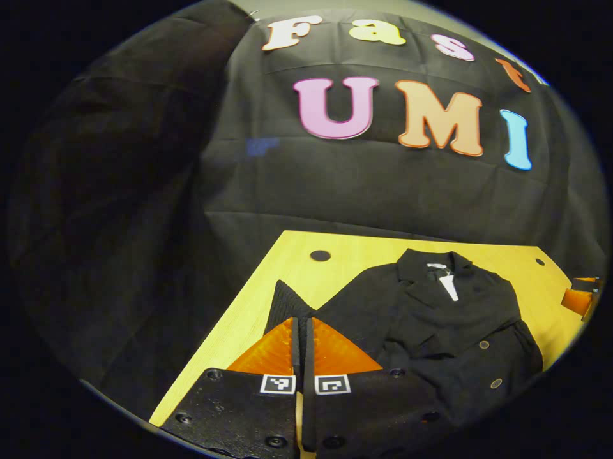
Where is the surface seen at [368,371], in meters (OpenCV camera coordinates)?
(0.026, 0.069, 0.063)

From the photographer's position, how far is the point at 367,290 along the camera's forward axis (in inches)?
14.07

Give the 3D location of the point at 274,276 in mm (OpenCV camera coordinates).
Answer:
(-67, 115, 416)

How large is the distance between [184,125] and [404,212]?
2.849 ft

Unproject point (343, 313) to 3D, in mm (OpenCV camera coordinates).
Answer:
(63, 159, 308)

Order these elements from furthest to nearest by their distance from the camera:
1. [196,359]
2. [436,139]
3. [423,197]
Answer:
1. [423,197]
2. [436,139]
3. [196,359]

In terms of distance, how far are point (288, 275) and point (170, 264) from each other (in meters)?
0.44

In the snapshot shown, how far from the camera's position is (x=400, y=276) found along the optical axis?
15.23 inches

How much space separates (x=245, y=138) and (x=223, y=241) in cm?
54.1

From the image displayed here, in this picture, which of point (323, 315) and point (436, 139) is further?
point (436, 139)

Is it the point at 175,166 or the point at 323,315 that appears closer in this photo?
the point at 323,315

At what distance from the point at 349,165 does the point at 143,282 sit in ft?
2.56

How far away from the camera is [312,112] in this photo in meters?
0.61

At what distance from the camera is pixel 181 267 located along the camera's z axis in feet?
2.05

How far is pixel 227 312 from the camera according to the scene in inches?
12.15

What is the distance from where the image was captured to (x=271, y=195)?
792 millimetres

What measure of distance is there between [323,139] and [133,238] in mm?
692

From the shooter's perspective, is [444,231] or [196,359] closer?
[196,359]

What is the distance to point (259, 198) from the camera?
810 millimetres

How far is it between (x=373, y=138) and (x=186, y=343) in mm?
1081

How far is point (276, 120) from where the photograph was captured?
25.64 inches

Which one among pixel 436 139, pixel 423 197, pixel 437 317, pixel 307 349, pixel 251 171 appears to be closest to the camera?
pixel 307 349

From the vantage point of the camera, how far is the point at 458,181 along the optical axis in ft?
1.82
